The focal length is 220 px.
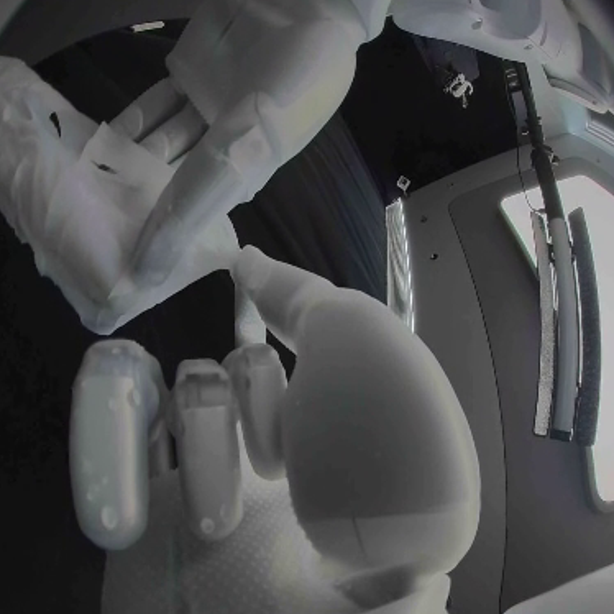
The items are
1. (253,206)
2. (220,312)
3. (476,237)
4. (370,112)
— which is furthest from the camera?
(370,112)

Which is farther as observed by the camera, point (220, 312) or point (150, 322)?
point (220, 312)

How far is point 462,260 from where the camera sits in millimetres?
1583

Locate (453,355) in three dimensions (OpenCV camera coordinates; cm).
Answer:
(98.8, 23.3, 128.4)

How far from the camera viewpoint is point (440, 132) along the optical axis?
1983 millimetres

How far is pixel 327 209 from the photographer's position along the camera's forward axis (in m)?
1.31

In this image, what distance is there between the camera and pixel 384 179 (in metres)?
2.54

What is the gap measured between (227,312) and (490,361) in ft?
4.83

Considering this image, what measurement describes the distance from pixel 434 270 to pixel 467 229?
473mm

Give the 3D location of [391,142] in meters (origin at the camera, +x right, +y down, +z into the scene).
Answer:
(0.994, -1.561, 2.264)

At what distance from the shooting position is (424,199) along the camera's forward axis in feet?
7.51

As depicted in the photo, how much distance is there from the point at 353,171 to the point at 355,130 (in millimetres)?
746

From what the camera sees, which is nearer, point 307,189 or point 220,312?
point 220,312

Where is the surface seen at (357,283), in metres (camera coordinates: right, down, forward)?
(0.334, -0.130, 1.457)

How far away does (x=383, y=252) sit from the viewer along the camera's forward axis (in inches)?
84.92

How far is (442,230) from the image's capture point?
1.89 metres

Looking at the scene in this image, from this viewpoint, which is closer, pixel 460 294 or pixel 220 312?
pixel 220 312

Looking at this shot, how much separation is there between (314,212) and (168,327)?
926mm

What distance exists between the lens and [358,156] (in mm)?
2264

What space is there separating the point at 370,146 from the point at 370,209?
81.6 centimetres

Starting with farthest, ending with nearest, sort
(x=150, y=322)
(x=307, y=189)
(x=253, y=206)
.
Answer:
(x=307, y=189) > (x=253, y=206) > (x=150, y=322)

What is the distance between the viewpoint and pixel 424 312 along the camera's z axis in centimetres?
162.2

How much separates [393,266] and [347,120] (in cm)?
148.2
